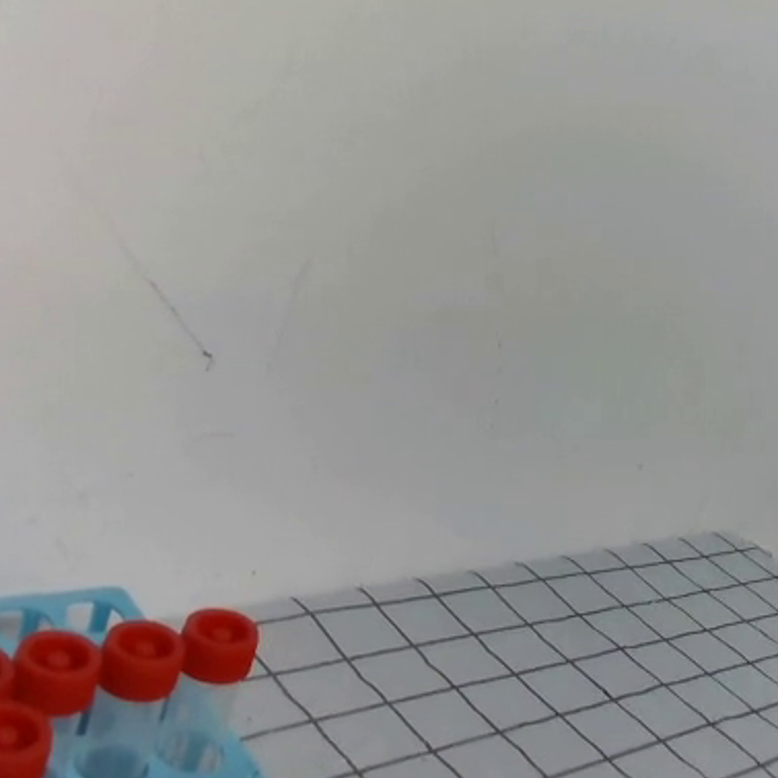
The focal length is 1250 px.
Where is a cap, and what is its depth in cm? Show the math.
Location: (58, 661)
Edge pixels: (57, 630), (57, 717)
Apparent size = 717 - 630 = 87 px
Physical size ≈ 3.0 cm
Depth = focal length * physical size / apparent size = 1250 * 3.0 / 87 = 43.1 cm
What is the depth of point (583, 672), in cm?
75.8
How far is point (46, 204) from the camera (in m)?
0.511
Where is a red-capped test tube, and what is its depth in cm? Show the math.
Location: (140, 649)
Edge pixels: (94, 696), (161, 711)
Apparent size = sqrt((161 - 94)^2 + (711 - 696)^2) = 69 px
Physical size ≈ 2.3 cm
Depth = focal length * physical size / apparent size = 1250 * 2.3 / 69 = 41.7 cm
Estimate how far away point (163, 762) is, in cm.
46.3
